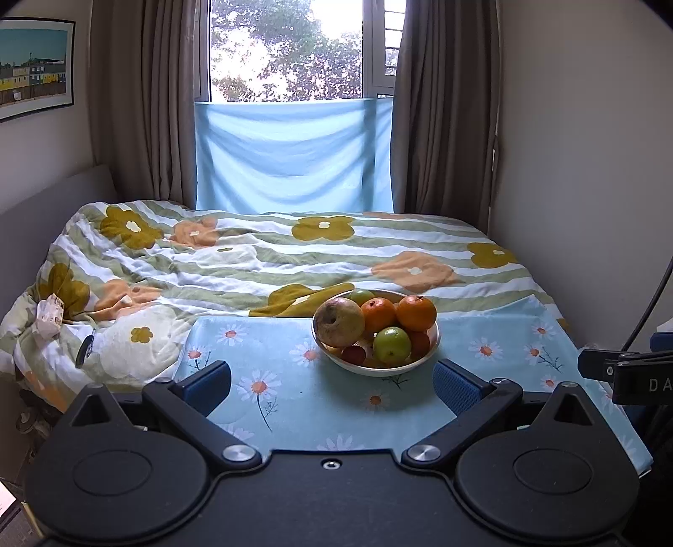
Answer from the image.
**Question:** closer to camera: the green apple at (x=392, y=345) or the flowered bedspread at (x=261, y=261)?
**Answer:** The green apple

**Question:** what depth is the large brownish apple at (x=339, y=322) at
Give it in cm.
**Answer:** Around 41.8 cm

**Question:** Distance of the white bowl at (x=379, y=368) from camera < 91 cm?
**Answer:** Yes

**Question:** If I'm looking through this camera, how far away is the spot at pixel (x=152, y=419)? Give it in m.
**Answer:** Around 0.085 m

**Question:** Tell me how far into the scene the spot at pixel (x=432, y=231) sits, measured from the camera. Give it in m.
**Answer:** Around 1.324 m

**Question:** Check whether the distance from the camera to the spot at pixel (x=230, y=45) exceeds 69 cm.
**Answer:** Yes

